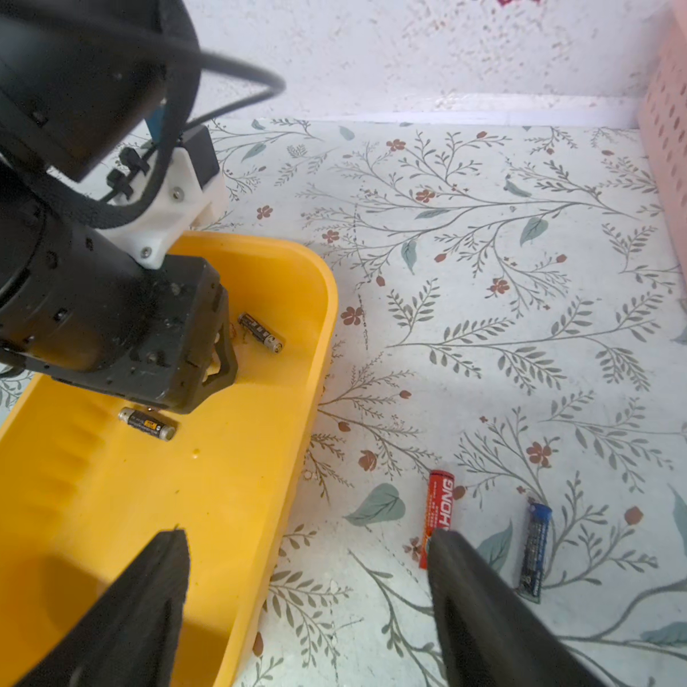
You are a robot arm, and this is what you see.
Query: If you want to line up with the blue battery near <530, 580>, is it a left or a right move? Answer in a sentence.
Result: Relative to my fingers, the blue battery near <530, 580> is on my right.
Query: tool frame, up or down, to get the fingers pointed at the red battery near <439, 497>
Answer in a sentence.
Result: In the gripper's frame, the vertical direction toward the red battery near <439, 497> is down.
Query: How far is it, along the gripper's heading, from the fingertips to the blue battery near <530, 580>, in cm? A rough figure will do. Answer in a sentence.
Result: The remaining forward travel before the fingers are even with the blue battery near <530, 580> is 5 centimeters.
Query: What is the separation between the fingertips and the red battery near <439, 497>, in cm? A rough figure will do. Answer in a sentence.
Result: From the end effector fingertips to the red battery near <439, 497> it is 14 centimeters.
